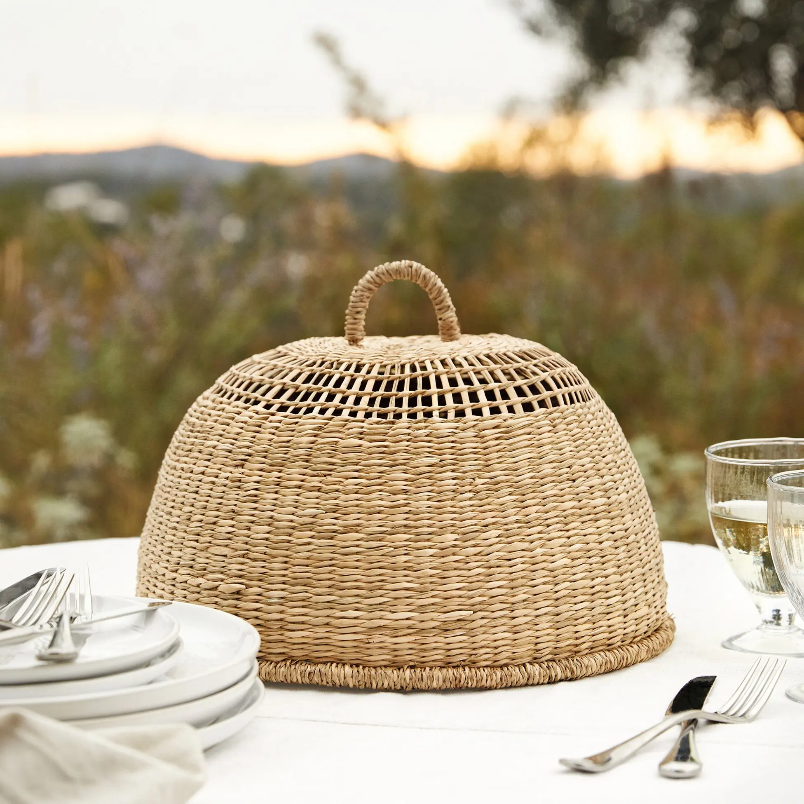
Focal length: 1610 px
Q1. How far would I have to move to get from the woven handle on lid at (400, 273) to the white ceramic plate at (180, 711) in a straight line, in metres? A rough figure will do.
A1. 0.46 metres

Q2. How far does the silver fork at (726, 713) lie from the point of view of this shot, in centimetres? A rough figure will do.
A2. 107 centimetres

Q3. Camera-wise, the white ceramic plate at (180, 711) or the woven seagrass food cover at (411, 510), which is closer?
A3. the white ceramic plate

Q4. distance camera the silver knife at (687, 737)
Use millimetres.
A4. 1013 millimetres

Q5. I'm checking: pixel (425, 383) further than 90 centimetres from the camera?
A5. yep

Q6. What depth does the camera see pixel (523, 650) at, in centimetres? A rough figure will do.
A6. 119 centimetres

